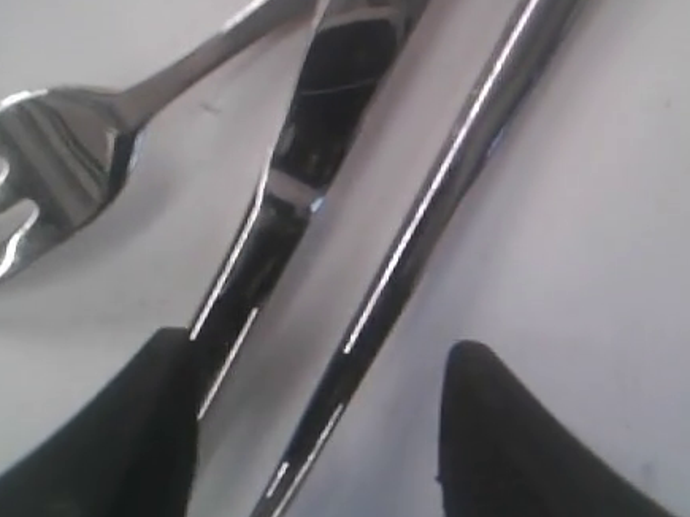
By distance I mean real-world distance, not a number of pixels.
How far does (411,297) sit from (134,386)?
5.4 cm

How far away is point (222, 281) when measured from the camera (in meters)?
0.142

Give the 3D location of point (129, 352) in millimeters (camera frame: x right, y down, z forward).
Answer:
(-41, 18, 147)

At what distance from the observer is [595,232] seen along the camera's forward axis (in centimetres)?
14.1

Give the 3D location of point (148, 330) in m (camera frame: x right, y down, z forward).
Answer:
(-0.037, 0.014, 0.147)

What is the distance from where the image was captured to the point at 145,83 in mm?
141

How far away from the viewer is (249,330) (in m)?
0.144

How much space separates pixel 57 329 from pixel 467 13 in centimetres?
9.5

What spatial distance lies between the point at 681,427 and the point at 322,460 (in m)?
0.065

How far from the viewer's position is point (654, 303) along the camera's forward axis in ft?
0.466

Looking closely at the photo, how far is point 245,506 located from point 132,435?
0.057 m

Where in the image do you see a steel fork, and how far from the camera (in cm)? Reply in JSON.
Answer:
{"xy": [24, 178], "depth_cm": 14.3}

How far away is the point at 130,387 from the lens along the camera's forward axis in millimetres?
111

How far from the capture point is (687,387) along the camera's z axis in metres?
0.143

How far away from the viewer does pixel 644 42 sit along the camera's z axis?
5.43 inches
